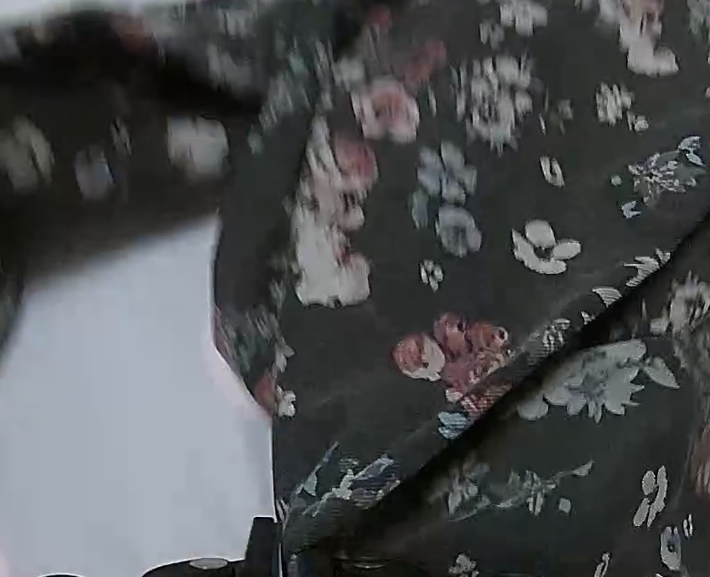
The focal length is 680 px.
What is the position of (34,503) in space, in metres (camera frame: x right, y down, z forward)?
(-0.119, 0.078, 0.225)

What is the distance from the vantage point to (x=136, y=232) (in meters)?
0.253

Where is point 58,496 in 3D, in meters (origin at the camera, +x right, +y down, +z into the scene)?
(-0.109, 0.075, 0.226)

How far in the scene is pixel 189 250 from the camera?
0.252 m

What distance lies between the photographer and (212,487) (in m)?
0.228

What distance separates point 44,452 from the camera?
0.231 meters

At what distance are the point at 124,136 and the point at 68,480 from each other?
0.126 m

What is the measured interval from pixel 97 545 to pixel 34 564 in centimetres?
2.7

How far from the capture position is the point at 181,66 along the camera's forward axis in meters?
0.207

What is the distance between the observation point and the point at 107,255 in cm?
25.1

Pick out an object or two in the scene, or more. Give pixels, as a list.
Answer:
- floral trousers [605, 238]

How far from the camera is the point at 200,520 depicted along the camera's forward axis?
225mm

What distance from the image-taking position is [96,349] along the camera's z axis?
0.242 m
